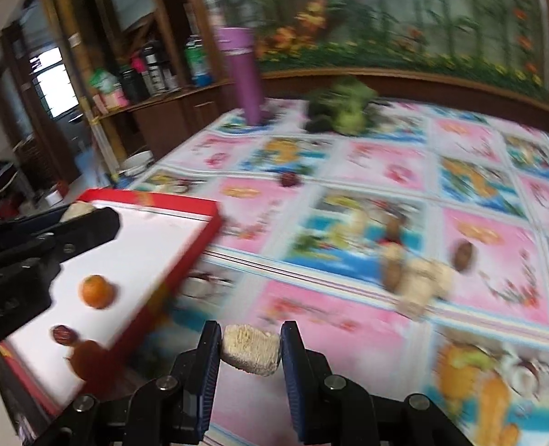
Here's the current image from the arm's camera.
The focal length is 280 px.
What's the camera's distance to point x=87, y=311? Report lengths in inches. The camera is separated from point x=87, y=311 by 8.7 inches.
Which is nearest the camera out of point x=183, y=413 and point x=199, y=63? Out of point x=183, y=413 and point x=199, y=63, closest to the camera is point x=183, y=413.
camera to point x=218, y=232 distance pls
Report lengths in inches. Point x=218, y=232 lies at roughly 11.7 inches from the camera.
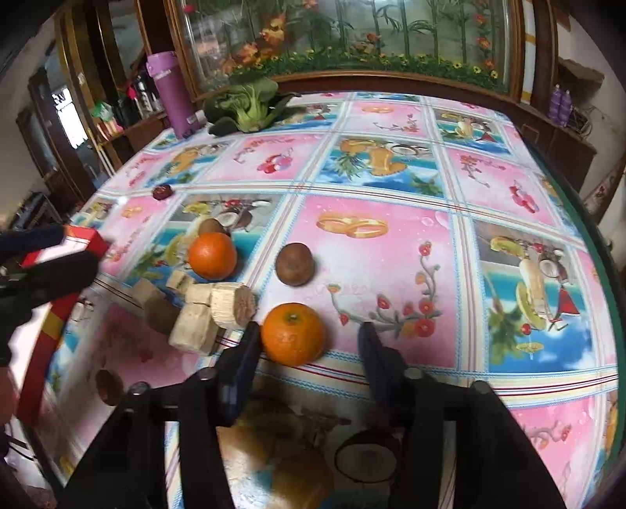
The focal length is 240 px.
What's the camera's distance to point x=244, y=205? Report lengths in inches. The camera is separated from point x=244, y=205 by 8.3 inches.
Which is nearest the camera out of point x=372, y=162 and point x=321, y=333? Out of point x=372, y=162 and point x=321, y=333, closest to the camera is point x=321, y=333.
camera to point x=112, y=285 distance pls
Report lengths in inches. Point x=112, y=285 lies at roughly 6.9 inches from the camera.
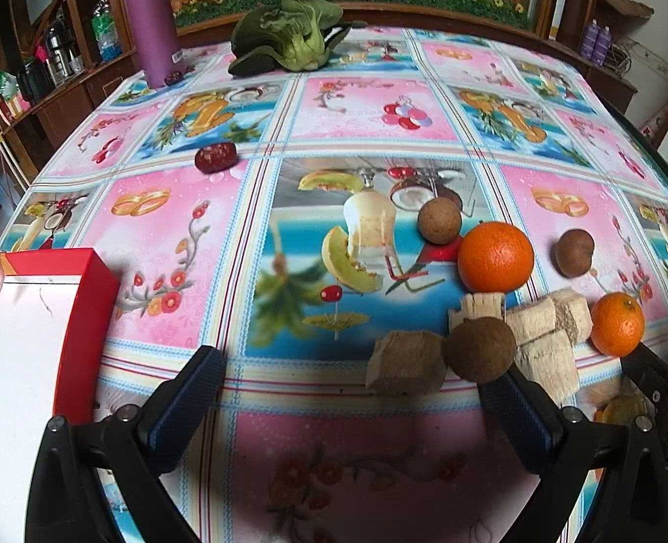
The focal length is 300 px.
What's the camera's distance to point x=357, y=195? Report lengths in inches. The camera is separated from point x=357, y=195 by 6.3 inches.
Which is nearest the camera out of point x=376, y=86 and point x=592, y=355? Out of point x=376, y=86 and point x=592, y=355, closest to the camera is point x=592, y=355.
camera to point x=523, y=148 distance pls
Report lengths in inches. Point x=523, y=148 lies at roughly 7.4 inches from the camera.
